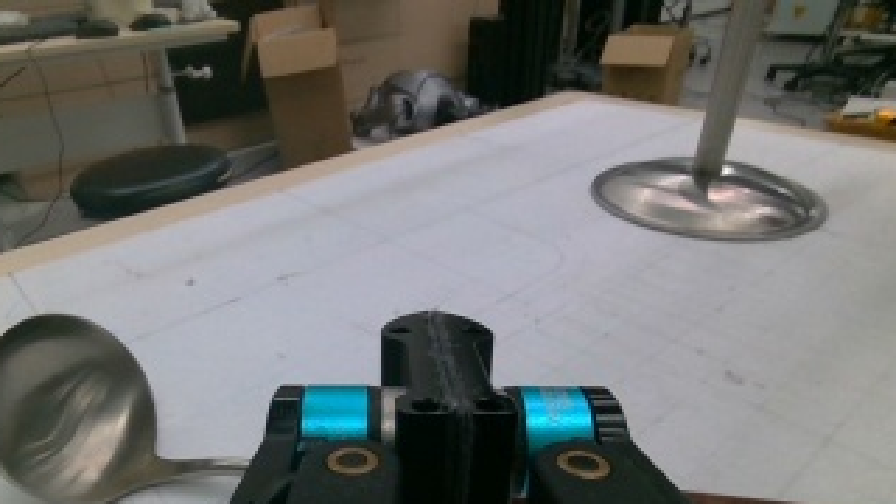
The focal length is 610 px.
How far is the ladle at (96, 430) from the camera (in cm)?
22.7
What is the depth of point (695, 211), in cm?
40.0
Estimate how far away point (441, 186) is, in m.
0.470
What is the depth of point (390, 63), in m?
3.064
